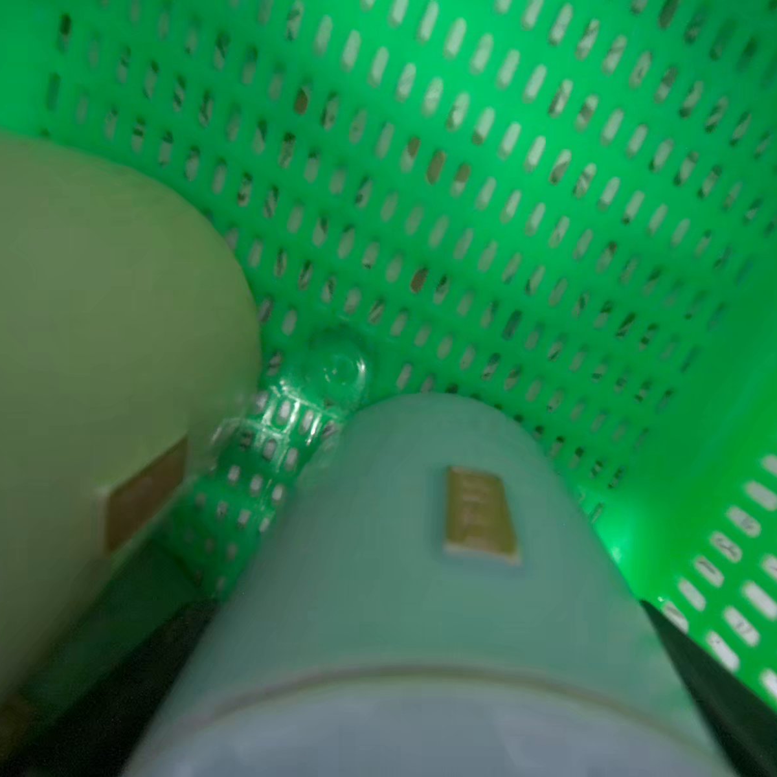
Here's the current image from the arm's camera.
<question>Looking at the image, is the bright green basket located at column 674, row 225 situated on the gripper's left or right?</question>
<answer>Right.</answer>
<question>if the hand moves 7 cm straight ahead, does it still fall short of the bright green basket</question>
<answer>No.</answer>
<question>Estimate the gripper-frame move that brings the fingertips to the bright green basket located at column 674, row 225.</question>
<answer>6.3 cm to the right, 7.2 cm up, 5.0 cm forward.</answer>
